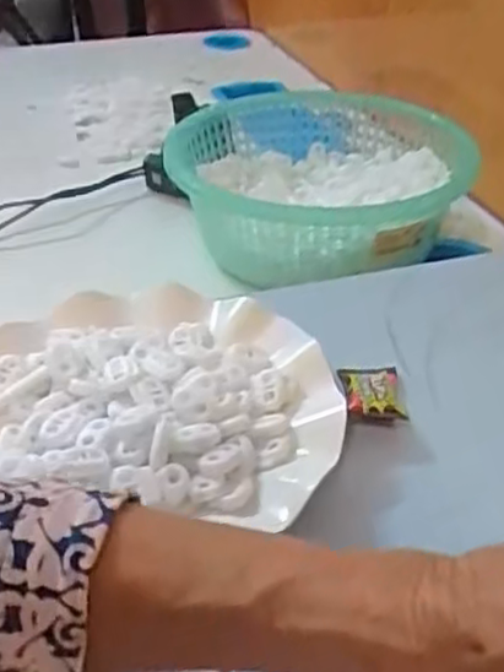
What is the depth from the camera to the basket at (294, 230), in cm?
67.8
